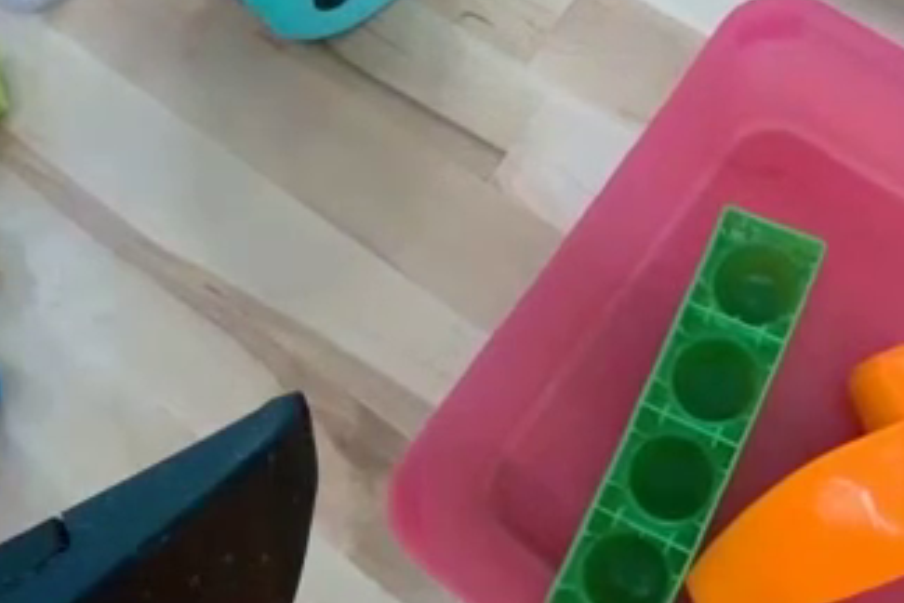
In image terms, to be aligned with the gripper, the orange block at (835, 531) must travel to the left.
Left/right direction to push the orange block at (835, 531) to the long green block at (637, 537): left.
